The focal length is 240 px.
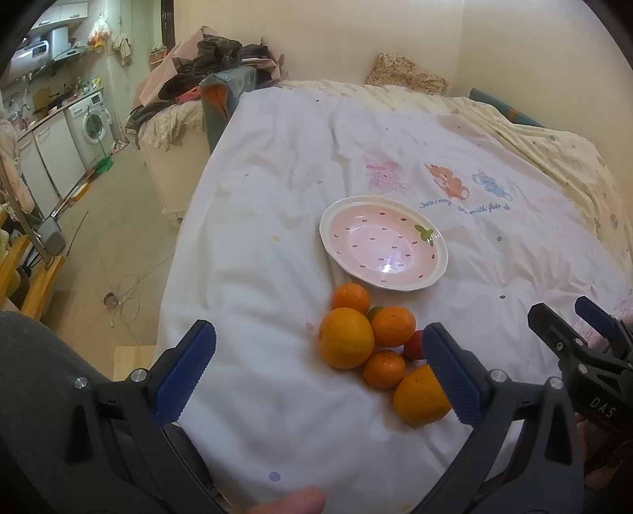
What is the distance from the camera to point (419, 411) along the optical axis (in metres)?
0.168

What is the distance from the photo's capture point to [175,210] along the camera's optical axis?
93.0 centimetres

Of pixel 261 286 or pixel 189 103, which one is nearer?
pixel 261 286

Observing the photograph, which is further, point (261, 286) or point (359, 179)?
point (359, 179)

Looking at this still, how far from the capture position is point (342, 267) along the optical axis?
0.959 feet

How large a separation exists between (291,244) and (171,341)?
199 millimetres

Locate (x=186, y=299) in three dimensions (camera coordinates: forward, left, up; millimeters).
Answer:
(280, 172, -59)

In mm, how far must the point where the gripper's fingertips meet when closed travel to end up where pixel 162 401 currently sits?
91

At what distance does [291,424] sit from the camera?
0.588ft

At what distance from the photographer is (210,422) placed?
16.9cm

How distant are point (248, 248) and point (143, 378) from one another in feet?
0.841

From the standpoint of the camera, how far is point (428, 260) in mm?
342

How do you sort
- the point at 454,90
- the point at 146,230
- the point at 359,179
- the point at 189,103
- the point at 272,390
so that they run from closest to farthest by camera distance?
1. the point at 272,390
2. the point at 359,179
3. the point at 189,103
4. the point at 146,230
5. the point at 454,90

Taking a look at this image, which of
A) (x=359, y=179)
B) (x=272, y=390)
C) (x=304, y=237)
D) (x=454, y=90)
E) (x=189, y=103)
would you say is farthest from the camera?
(x=454, y=90)

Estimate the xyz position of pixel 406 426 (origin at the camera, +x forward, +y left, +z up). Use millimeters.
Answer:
(178, -84, -165)

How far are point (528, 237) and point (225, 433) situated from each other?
0.600 meters

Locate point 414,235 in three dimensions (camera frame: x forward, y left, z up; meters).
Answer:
(0.385, -0.161, 0.031)

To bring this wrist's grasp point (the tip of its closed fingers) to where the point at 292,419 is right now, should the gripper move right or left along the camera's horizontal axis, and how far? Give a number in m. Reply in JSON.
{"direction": "left", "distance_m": 0.023}

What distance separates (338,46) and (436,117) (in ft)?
3.076

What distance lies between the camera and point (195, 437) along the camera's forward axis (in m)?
0.155

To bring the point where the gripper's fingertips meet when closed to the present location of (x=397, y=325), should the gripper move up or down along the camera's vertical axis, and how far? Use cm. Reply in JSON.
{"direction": "down", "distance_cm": 3.5}

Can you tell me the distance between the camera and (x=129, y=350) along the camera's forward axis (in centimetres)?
51.5

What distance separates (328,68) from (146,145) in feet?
4.109

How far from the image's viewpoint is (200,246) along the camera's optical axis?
1.103 feet

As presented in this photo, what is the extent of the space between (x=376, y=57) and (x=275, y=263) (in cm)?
172.9

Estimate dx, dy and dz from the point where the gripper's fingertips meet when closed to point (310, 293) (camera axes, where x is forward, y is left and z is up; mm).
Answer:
(150, 9, -11)
